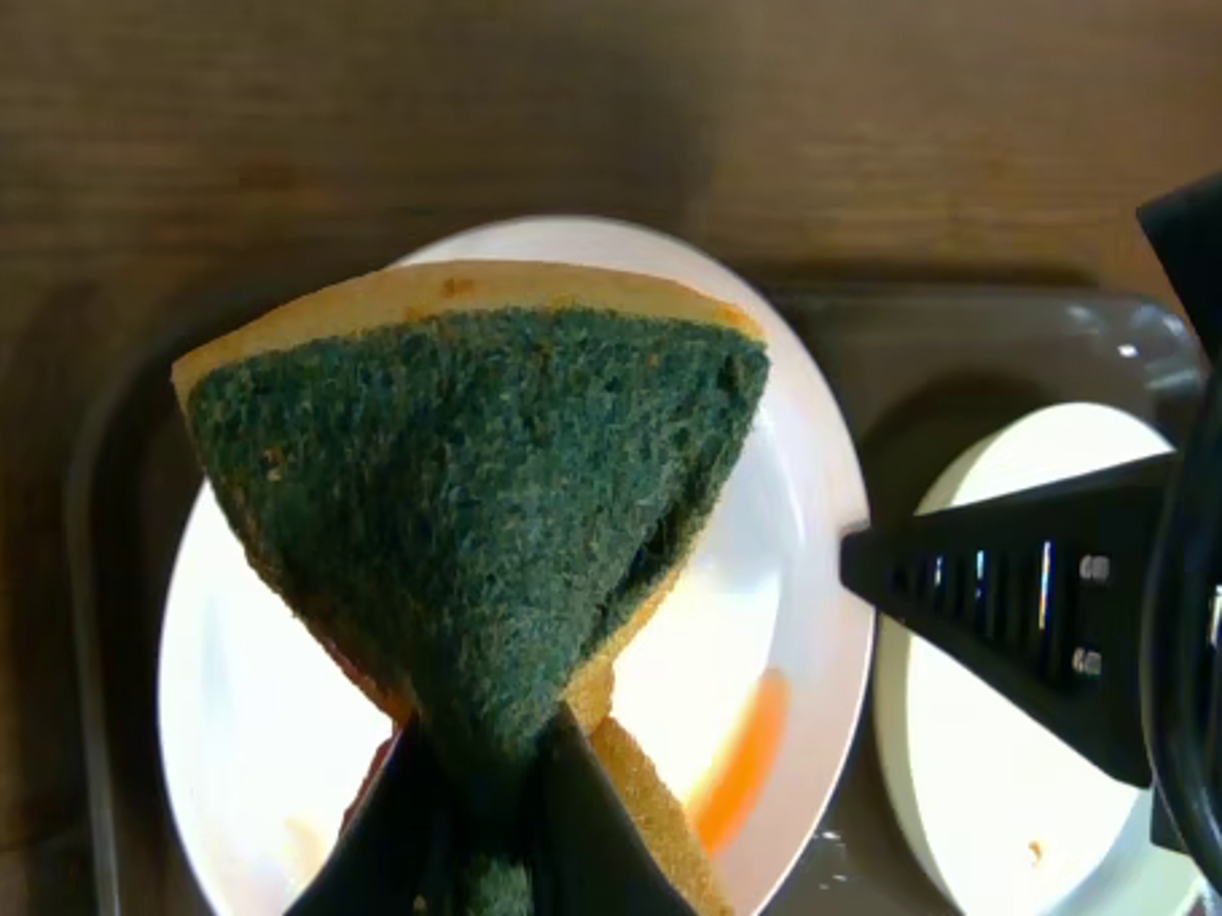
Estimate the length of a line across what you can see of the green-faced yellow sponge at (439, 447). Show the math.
Real size ≈ 4.4 cm
Edge pixels: (306, 622), (579, 266)
Size in the image = √((579 − 306)² + (622 − 266)²) = 449 px
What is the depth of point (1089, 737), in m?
0.188
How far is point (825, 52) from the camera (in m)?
0.289
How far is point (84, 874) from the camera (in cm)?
17.8
